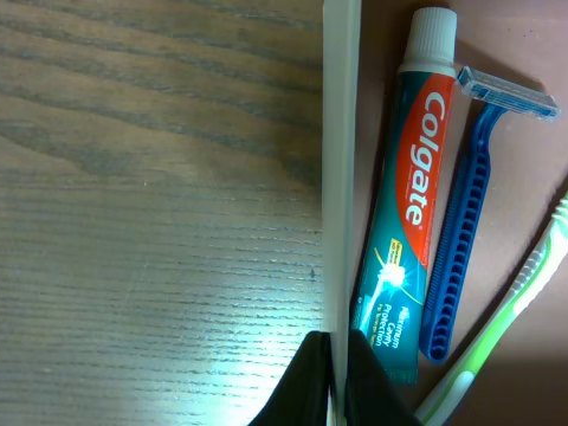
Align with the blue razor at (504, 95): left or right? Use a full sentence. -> Measured against the claw, the blue razor at (504, 95) lies right.
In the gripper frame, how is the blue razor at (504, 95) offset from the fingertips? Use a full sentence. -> The fingertips will meet the blue razor at (504, 95) after a gripper-frame move of 70 millimetres to the right, 48 millimetres up and 85 millimetres forward.
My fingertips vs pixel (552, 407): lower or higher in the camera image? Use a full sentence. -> In the camera image, the fingertips appear higher than pixel (552, 407).
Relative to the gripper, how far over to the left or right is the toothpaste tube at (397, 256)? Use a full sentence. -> The left-right offset of the toothpaste tube at (397, 256) with respect to the end effector is 27 millimetres to the right.
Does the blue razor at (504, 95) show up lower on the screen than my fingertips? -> No.
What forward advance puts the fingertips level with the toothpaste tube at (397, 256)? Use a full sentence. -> Along where the gripper points, the separation between its tips and the toothpaste tube at (397, 256) is 52 millimetres.
